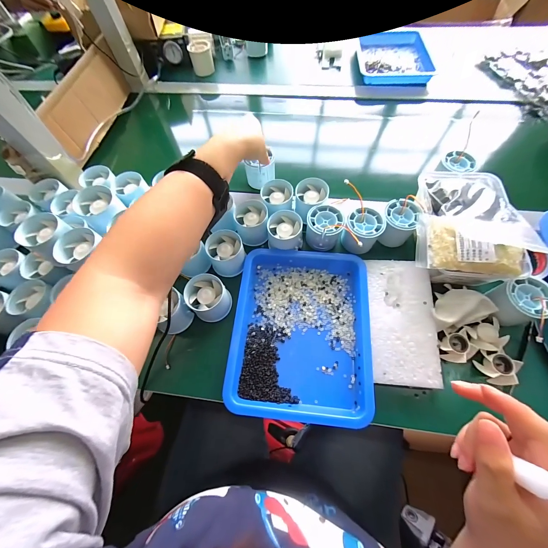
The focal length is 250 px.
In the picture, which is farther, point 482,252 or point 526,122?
point 526,122

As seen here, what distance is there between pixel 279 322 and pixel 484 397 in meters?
0.221

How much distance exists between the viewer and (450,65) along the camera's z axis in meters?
0.631

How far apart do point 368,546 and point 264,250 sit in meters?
0.329

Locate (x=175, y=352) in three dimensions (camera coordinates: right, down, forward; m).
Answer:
(-0.138, 0.109, 0.348)

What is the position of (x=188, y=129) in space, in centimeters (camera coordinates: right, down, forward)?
(-27.4, -46.6, 79.9)

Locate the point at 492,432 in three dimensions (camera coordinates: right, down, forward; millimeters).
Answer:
(148, 107, 168)

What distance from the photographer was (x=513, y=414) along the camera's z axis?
176 mm

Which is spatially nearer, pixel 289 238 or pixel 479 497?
pixel 479 497

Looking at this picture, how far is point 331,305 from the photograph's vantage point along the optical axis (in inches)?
13.93

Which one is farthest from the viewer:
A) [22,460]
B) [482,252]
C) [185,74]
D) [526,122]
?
[185,74]

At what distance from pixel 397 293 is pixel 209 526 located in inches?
12.14

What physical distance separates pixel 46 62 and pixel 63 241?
83.5 cm

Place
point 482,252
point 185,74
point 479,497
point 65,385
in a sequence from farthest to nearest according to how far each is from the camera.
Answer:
1. point 185,74
2. point 482,252
3. point 479,497
4. point 65,385

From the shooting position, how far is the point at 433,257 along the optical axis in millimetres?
311

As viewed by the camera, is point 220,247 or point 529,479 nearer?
point 529,479

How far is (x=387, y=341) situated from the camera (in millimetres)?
316

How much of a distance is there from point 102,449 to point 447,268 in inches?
14.55

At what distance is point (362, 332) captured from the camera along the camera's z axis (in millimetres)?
319

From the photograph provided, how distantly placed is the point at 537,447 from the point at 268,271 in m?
0.309

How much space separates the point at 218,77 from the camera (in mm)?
681

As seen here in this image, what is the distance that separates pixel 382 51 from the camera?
64.4 centimetres

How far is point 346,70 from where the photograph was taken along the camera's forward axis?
626 millimetres
